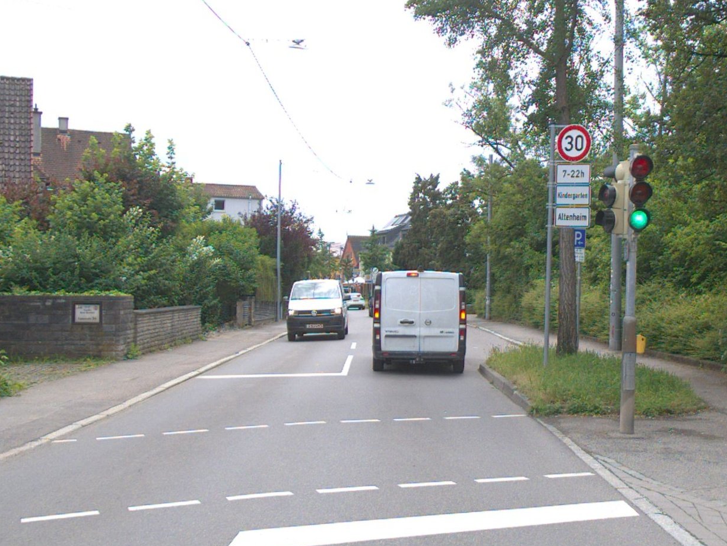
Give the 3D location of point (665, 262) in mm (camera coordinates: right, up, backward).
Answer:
(8224, 283, -25503)

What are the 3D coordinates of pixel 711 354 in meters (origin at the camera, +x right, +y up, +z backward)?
(7.09, -1.58, -19.01)

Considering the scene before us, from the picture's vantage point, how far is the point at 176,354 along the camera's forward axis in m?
23.5

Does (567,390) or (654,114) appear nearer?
(567,390)

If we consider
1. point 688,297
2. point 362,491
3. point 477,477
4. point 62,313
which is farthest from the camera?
point 688,297

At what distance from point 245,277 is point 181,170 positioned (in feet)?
31.5

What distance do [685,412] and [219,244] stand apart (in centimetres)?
2929

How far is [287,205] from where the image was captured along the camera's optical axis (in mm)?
57014

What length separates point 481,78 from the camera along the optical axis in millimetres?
18142

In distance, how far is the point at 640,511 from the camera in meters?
6.94

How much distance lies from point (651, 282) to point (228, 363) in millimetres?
12220

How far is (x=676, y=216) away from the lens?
26.7m

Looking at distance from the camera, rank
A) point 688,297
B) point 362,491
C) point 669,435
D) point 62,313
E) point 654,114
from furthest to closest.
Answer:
point 654,114
point 688,297
point 62,313
point 669,435
point 362,491

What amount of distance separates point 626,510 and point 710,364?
1262cm

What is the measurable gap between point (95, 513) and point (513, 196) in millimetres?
41851

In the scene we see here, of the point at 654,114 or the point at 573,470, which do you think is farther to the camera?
the point at 654,114

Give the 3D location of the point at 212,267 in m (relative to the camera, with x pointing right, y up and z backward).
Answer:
(-5.87, 0.20, -38.35)

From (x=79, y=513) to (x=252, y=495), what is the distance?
4.07 feet

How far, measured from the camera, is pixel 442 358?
59.3 feet

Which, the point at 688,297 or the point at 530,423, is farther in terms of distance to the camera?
the point at 688,297

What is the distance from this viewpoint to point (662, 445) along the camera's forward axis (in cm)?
999

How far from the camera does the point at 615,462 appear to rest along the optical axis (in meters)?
9.01

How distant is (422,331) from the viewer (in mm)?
18182
